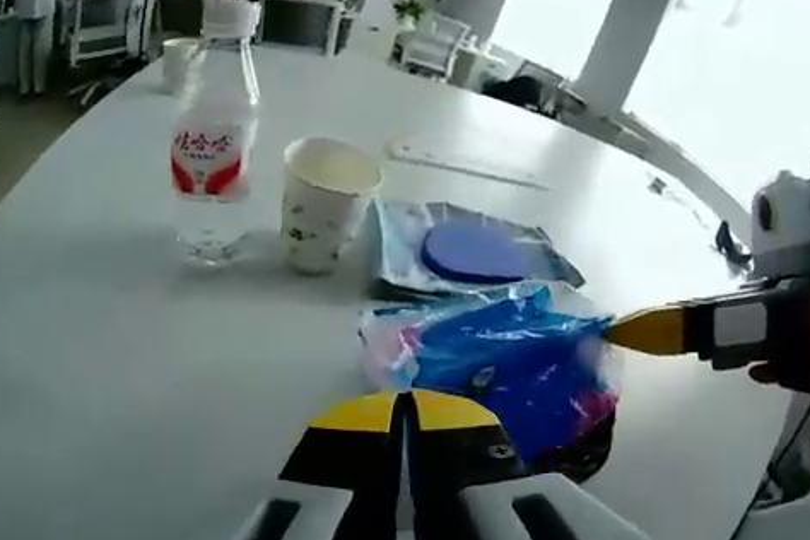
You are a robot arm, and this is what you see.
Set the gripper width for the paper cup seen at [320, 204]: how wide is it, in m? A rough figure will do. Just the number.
0.06
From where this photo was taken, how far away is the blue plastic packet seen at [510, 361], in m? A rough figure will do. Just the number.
0.16
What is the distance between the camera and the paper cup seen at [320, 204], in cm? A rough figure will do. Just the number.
22
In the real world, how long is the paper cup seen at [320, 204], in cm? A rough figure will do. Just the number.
10
